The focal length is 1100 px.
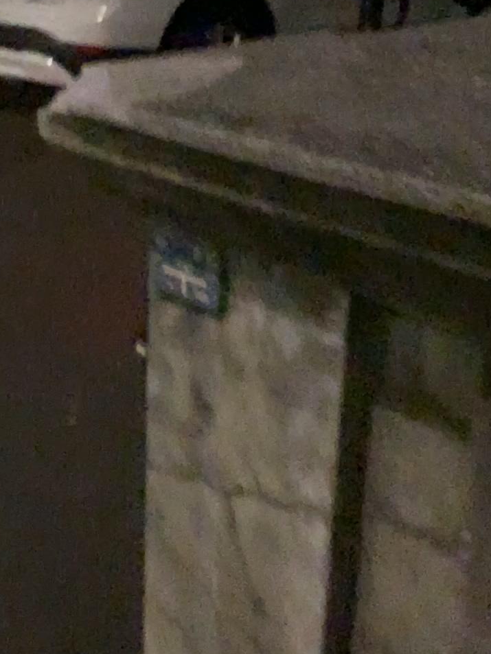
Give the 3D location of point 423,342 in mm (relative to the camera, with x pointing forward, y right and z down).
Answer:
(1064, 168, 14)

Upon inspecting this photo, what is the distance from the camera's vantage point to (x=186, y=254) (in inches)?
47.3

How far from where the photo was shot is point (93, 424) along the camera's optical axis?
274cm

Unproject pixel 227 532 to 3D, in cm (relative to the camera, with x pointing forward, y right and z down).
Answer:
(129, -2, 24)

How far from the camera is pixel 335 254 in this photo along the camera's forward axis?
101cm

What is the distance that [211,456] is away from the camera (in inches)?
50.3

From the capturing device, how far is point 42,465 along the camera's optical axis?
2.54 m

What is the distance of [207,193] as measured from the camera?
3.50 ft

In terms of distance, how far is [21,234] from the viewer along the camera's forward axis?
412 cm

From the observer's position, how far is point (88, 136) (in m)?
1.15

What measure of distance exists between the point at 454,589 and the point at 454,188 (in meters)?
0.46

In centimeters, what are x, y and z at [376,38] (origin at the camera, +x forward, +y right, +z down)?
(131, 16, -34)

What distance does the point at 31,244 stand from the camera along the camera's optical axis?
4016mm
